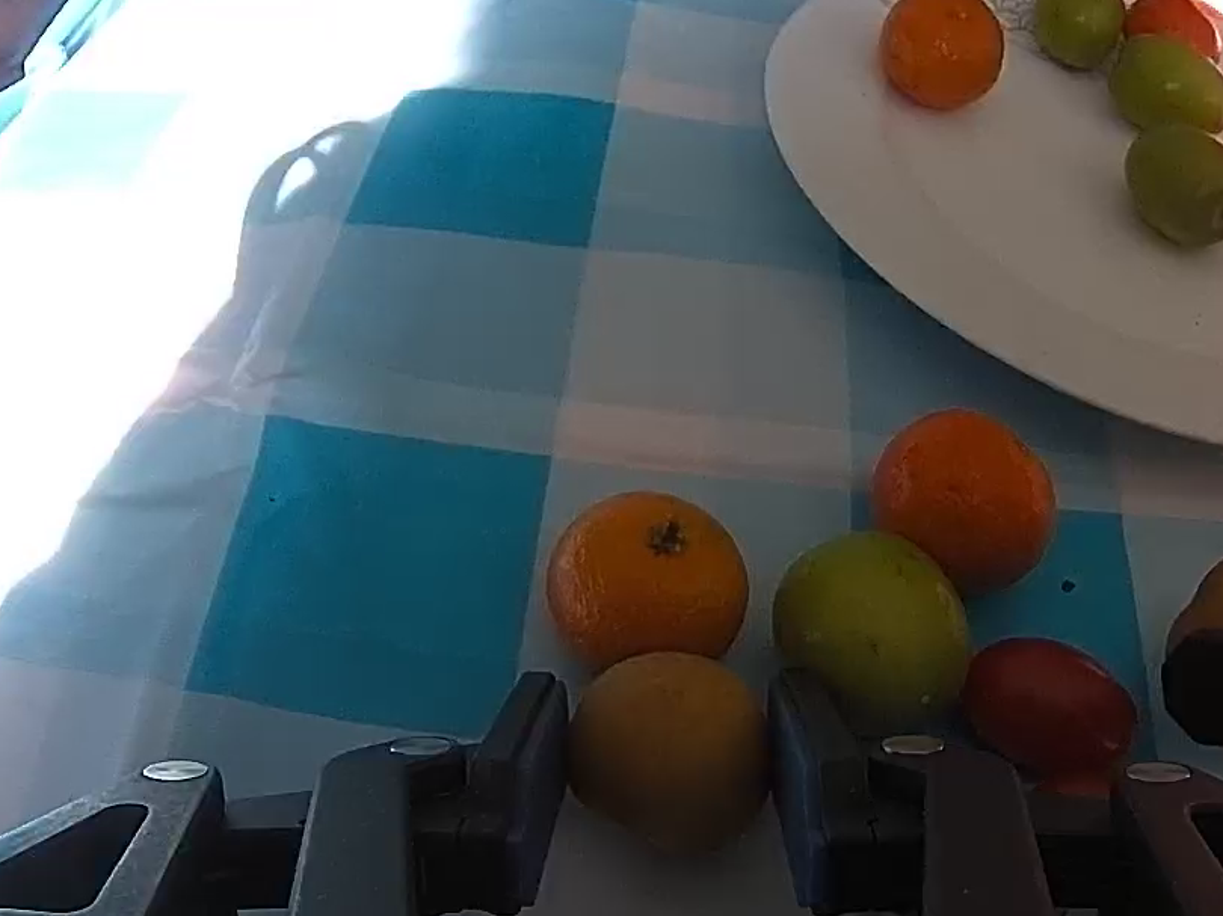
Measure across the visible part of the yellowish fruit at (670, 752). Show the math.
Physical size ~ 2.4 cm
Endpoints: (624, 826), (723, 667)
Size in the image = sqrt((723 - 624)**2 + (826 - 667)**2) = 187 px
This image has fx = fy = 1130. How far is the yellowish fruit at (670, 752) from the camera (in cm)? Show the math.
Depth = focal length * physical size / size in the image = 1130 * 2.4 / 187 = 14.5 cm
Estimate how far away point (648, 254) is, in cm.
24.4
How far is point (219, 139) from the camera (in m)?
0.264
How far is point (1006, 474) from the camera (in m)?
0.182
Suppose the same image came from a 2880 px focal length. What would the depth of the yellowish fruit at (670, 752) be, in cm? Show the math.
Depth = focal length * physical size / size in the image = 2880 * 2.4 / 187 = 37.0 cm
